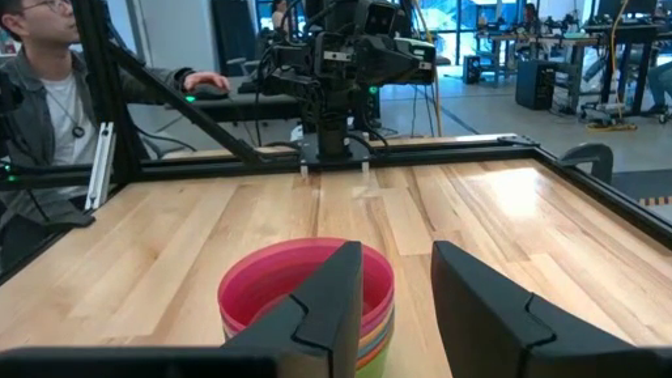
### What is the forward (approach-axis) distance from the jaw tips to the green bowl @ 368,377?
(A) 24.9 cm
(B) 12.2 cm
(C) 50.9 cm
B

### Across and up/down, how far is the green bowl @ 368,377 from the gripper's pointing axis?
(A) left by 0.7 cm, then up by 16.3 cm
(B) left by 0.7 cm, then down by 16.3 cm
B

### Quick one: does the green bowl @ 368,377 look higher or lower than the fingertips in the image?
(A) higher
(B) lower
B

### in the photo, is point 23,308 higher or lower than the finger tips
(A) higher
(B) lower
B

